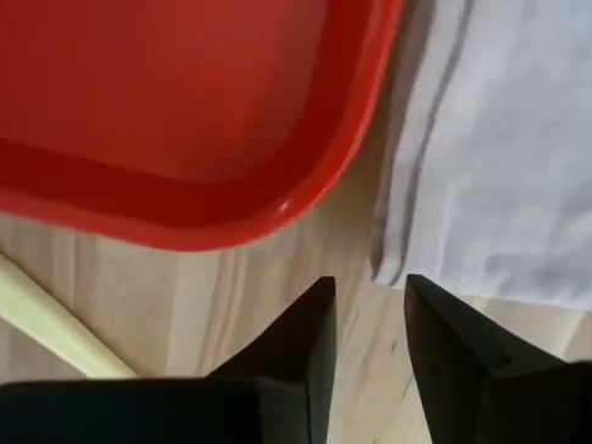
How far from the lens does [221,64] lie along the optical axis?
147 mm

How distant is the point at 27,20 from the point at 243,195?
9.6cm

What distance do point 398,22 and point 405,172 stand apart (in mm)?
52

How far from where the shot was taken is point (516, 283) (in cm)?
15.7

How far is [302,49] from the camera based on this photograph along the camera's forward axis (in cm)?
14.3

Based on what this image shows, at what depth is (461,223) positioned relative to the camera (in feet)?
0.486

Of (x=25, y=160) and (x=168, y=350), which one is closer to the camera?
(x=25, y=160)

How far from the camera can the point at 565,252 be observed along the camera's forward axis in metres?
0.152

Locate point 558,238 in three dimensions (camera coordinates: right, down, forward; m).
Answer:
(0.105, 0.007, 0.151)

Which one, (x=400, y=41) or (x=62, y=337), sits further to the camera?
(x=62, y=337)

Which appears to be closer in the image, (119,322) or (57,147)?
(57,147)

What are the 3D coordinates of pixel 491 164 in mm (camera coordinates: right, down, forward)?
(72, -21, 141)

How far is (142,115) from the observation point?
0.508 ft

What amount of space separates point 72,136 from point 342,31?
10.9cm

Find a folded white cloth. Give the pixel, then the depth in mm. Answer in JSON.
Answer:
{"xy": [545, 147], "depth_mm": 139}

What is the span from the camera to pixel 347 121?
0.429ft

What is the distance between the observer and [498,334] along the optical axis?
0.066m

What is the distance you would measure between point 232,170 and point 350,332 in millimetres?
88
